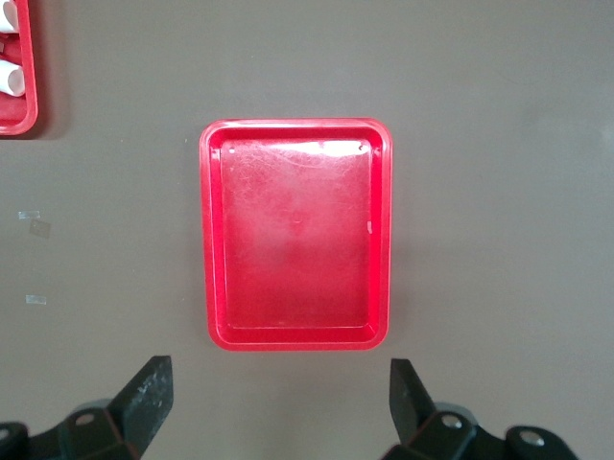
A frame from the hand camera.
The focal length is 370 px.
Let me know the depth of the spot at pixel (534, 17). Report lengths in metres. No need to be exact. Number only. 0.51
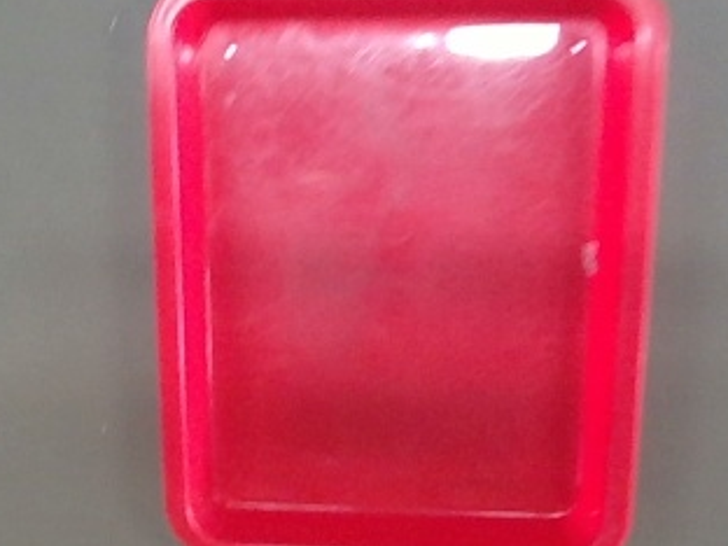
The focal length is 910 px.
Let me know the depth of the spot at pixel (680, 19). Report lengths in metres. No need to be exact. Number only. 0.49
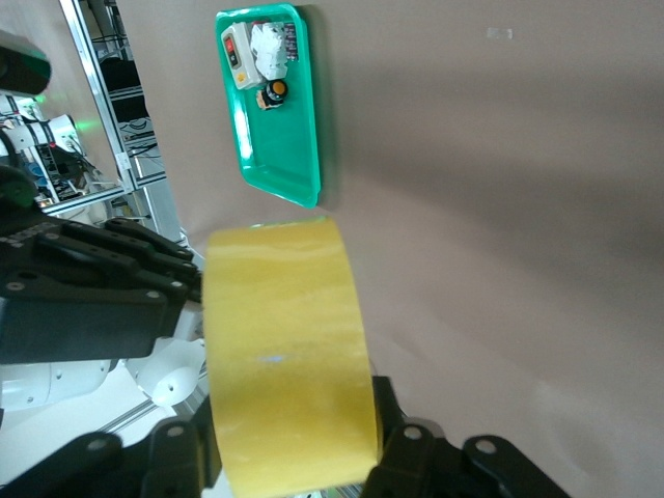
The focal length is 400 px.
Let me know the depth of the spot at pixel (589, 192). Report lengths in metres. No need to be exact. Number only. 0.41
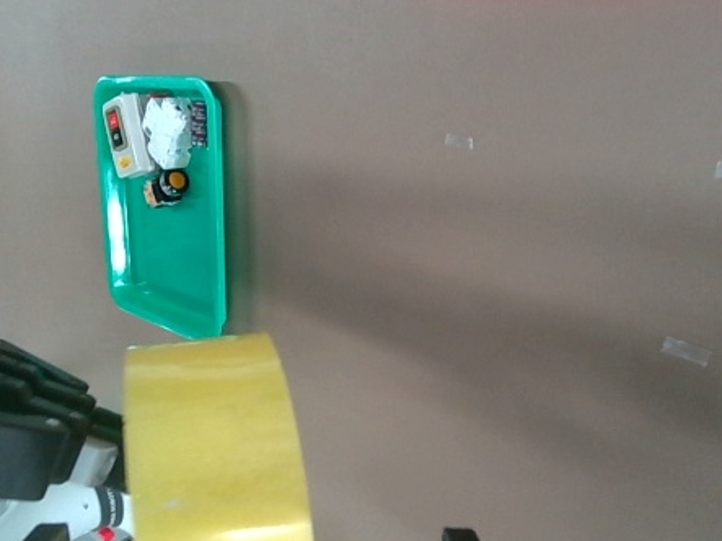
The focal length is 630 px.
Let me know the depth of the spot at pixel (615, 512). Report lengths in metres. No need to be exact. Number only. 0.54
